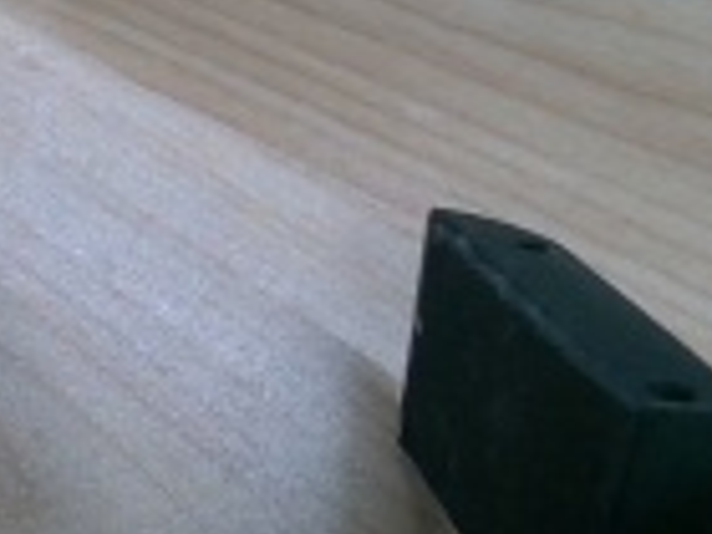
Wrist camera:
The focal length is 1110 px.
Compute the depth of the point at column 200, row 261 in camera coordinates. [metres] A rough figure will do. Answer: 0.12 m
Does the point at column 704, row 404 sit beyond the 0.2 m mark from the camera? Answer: no
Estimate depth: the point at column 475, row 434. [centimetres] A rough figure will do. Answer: 9 cm
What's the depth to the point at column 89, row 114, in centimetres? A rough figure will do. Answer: 12 cm
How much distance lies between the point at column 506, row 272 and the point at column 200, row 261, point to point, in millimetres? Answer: 40 mm
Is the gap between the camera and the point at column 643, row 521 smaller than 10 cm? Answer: yes
